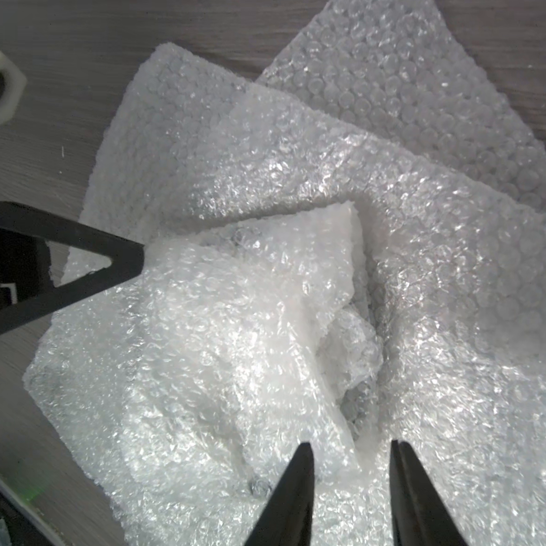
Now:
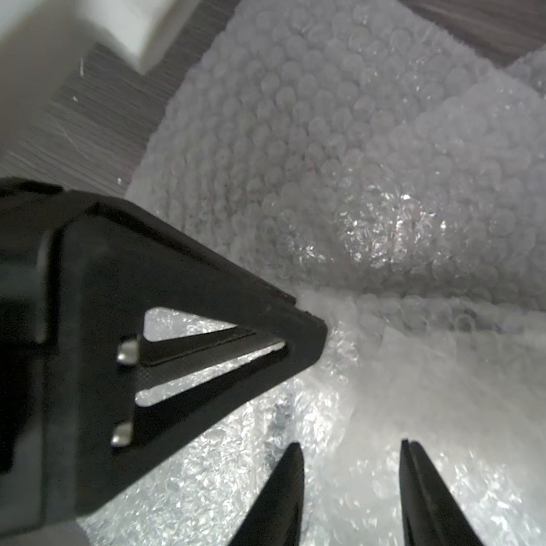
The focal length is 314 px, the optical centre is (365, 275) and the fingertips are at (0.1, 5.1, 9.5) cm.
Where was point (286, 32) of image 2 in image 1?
[146, 94]
